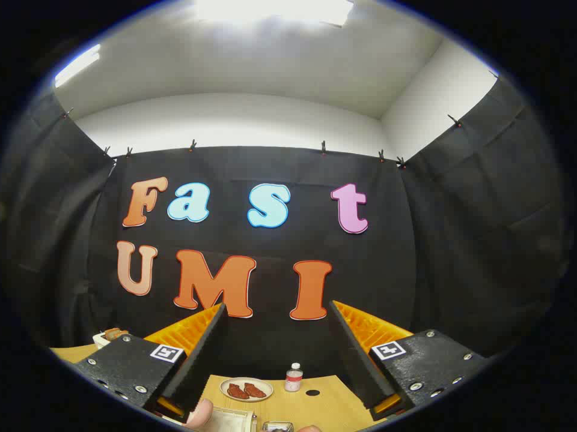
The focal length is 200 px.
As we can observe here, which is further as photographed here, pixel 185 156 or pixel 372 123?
pixel 372 123

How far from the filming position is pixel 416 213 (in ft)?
2.942

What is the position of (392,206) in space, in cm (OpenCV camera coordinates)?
(53.2, -6.3, 91.3)

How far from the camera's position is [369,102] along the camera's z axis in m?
1.826

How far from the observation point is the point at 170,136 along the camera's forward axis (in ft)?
4.475

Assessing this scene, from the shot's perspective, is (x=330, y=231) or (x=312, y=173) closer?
(x=330, y=231)

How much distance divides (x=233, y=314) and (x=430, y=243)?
94.9cm

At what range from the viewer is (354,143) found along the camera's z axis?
1666mm

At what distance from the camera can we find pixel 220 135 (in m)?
1.456

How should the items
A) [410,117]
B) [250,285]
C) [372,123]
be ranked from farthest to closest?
[372,123]
[410,117]
[250,285]

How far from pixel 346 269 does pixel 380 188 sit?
53.0 cm

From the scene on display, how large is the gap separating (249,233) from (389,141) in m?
1.972

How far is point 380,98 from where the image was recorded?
172.7cm

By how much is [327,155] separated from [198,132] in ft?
3.755

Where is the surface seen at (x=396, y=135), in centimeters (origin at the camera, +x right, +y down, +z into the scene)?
(117.9, -100.5, 174.0)

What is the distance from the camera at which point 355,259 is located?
0.768 meters

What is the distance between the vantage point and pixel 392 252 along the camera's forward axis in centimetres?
79.9
